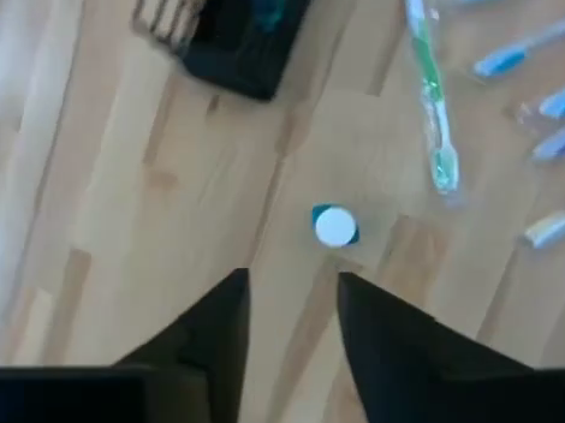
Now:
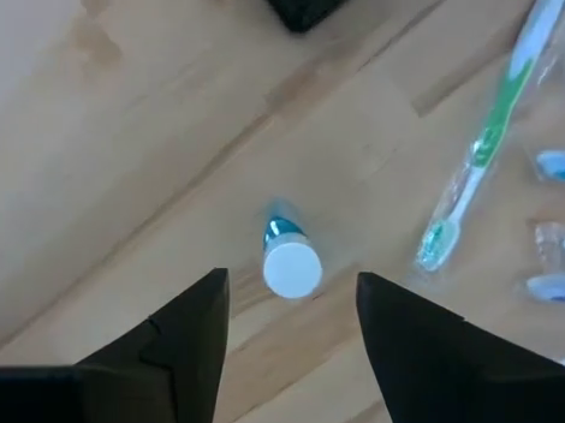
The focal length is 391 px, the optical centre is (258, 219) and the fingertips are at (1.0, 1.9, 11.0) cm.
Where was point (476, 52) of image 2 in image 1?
[385, 38]
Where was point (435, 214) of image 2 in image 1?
[430, 149]
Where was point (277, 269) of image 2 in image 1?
[324, 232]
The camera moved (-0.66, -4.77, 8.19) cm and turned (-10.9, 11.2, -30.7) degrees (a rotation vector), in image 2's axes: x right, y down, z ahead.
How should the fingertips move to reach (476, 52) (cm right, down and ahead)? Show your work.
In image 1: (385, 38)
Lens distortion: small
Without the rotation = (385, 38) rotated by (10.9, -11.2, 30.7) degrees = (410, 35)
Disparity in x = 410 - 476 = -66 px
Pixels from centre = 410 - 258 = 152 px
Depth = (focal length × move right - pixels from centre × move ahead) / disparity = (391 × (-0.66) - 152 × 8.19) / (-66) = (-258.06 - 1244.88) / (-66) = -1502.94 / (-66) = 22.8 cm
Right of the camera ≈ 12.9 cm
Down from the camera ≈ -9.8 cm
Offset = (right, down, depth) - fingertips = (12.9, -9.8, 22.8) - (1.0, 1.9, 11.0) = (11.9, -11.7, 11.8) cm
If I closed now, would that point be between the fingertips? no
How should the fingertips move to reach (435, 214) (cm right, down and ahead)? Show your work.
In image 1: (430, 149)
Lens distortion: small
Without the rotation = (430, 149) rotated by (10.9, -11.2, 30.7) degrees = (381, 156)
Disparity in y = 156 - 214 = -58 px
Pixels from centre = 156 - 219 = -63 px
Depth = (focal length × move down - pixels from centre × move ahead) / disparity = (391 × (-4.77) - (-63) × 8.19) / (-58) = (-1865.07 - (-515.97)) / (-58) = -1349.1 / (-58) = 23.3 cm
Right of the camera = (x - centre x) × depth / focal length = (435 - 258) × 23.3 / 391 = 10.5 cm
Down from the camera = (y - centre y) × depth / focal length = (214 - 219) × 23.3 / 391 = -0.3 cm
Offset = (right, down, depth) - fingertips = (10.5, -0.3, 23.3) - (1.0, 1.9, 11.0) = (9.5, -2.2, 12.3) cm
If I closed now, would that point be between the fingertips? no
